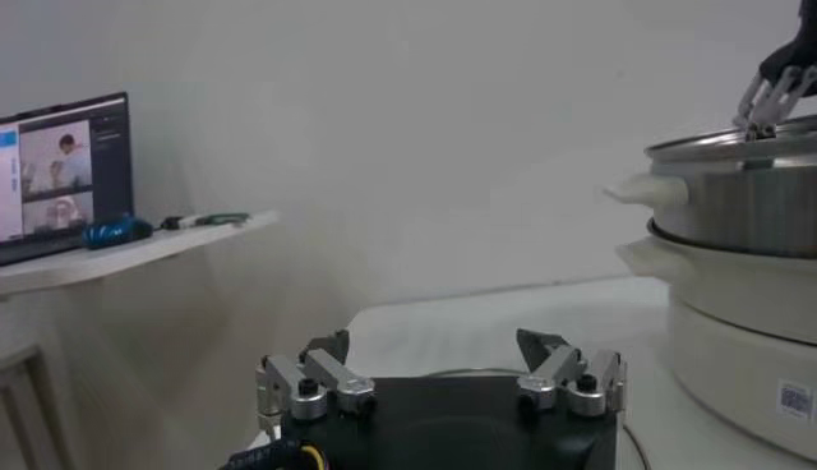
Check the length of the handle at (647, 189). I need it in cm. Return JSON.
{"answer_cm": 6.5}

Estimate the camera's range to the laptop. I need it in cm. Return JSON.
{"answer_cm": 74.0}

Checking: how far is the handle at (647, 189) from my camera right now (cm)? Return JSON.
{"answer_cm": 32.9}

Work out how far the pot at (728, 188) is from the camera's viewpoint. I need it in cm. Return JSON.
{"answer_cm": 27.8}

